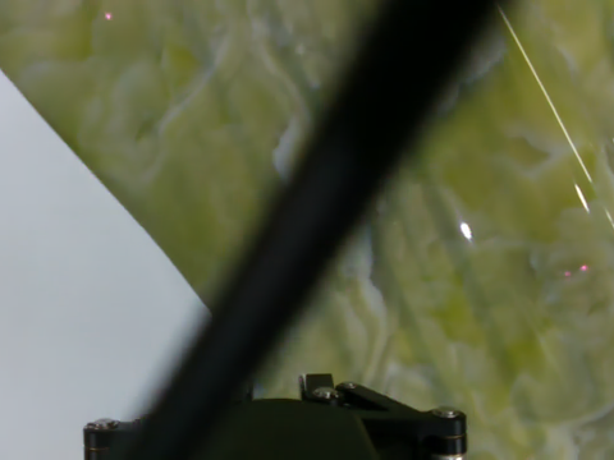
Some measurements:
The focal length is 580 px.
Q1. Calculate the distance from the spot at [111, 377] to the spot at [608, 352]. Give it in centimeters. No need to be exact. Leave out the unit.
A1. 27

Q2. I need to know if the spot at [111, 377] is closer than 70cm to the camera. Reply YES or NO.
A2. YES.

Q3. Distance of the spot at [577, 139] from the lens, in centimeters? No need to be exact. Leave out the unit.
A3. 31

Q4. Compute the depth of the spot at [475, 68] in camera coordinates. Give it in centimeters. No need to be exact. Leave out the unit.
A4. 30

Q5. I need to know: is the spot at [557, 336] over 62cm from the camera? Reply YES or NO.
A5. NO.

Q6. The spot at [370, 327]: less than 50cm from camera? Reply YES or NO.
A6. YES.

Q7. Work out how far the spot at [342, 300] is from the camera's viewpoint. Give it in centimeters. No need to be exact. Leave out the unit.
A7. 31

